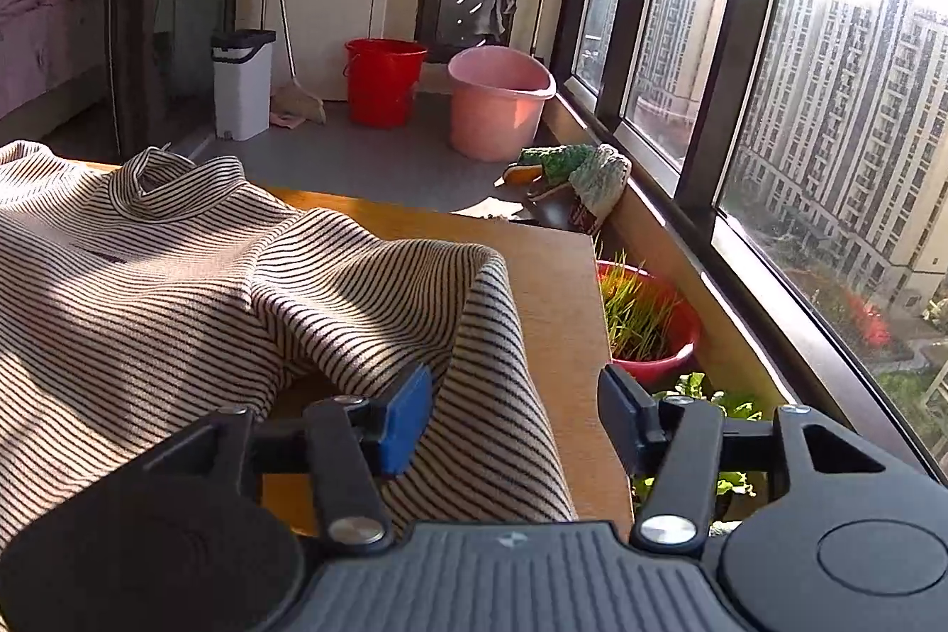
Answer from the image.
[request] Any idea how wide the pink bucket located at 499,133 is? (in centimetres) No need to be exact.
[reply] About 34 cm across.
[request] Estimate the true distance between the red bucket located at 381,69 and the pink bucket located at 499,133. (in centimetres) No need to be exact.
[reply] ~56 cm
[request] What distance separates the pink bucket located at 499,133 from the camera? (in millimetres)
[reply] About 1891 mm from the camera.
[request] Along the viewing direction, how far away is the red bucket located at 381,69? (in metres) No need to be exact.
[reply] 1.96 m.
